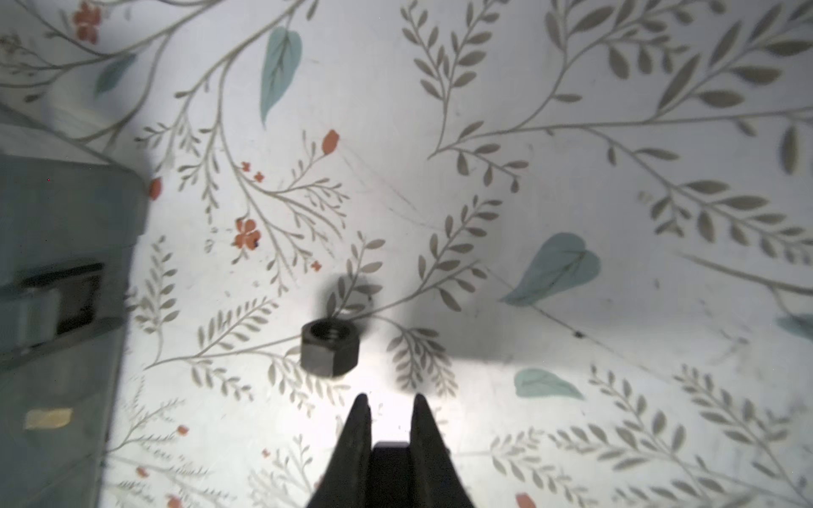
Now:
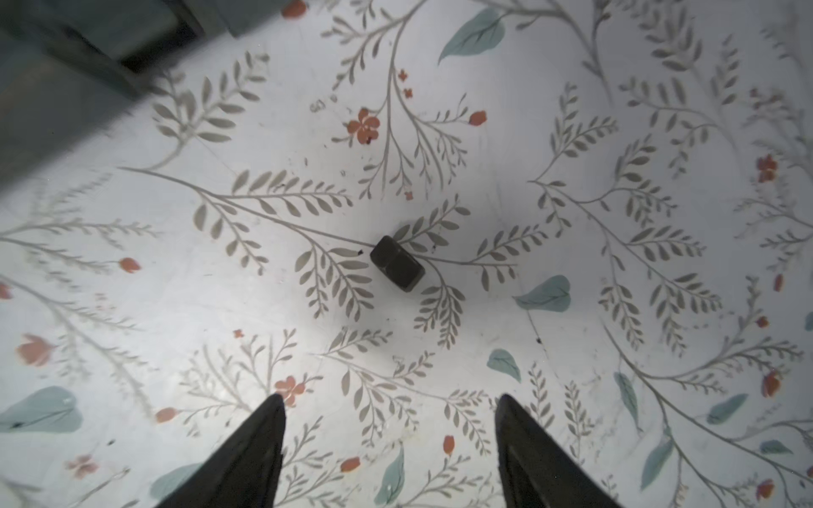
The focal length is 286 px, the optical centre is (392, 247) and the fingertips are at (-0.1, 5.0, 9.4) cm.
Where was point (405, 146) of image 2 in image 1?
[285, 223]
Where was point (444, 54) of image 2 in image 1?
[264, 115]
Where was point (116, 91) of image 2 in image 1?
[112, 329]
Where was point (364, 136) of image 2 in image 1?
[251, 242]
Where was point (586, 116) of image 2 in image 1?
[453, 18]
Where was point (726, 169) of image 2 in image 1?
out of view
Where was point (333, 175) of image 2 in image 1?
[250, 290]
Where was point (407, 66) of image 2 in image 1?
[244, 155]
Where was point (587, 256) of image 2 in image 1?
[586, 181]
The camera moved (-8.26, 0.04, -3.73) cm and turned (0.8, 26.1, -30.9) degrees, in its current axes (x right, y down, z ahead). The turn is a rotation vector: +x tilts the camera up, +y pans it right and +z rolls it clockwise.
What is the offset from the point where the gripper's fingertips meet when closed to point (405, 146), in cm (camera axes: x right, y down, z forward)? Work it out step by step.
Match in image 1: (285, 223)
Lens distortion: small
Corrected for the turn = (285, 223) rotated by (-0.8, -26.1, 30.9) degrees = (140, 109)
Disparity in x = 140 - 405 = -265 px
Pixels from centre = 140 - 392 = -252 px
Depth = (focal length · move right - pixels from centre · move ahead) / disparity = (286 · (-8.26) - (-252) · (-3.73)) / (-265) = (-2362.36 - 939.96) / (-265) = -3302.32 / (-265) = 12.5 cm
Right of the camera ≈ 0.6 cm
Down from the camera ≈ -4.2 cm
Offset = (right, down, depth) - fingertips = (0.6, -4.2, 12.5) - (-0.1, 5.0, 9.4) = (0.7, -9.2, 3.1) cm
Is that point where the fingertips would close? no
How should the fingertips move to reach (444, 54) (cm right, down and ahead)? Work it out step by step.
Match in image 1: (264, 115)
Lens distortion: small
Corrected for the turn = (264, 115) rotated by (-0.8, -26.1, 30.9) degrees = (194, -21)
Disparity in x = 194 - 444 = -250 px
Pixels from centre = 194 - 392 = -198 px
Depth = (focal length · move right - pixels from centre · move ahead) / disparity = (286 · (-8.26) - (-198) · (-3.73)) / (-250) = (-2362.36 - 738.54) / (-250) = -3100.9 / (-250) = 12.4 cm
Right of the camera ≈ 2.3 cm
Down from the camera ≈ -7.9 cm
Offset = (right, down, depth) - fingertips = (2.3, -7.9, 12.4) - (-0.1, 5.0, 9.4) = (2.4, -12.9, 3.0) cm
Is that point where the fingertips would close? no
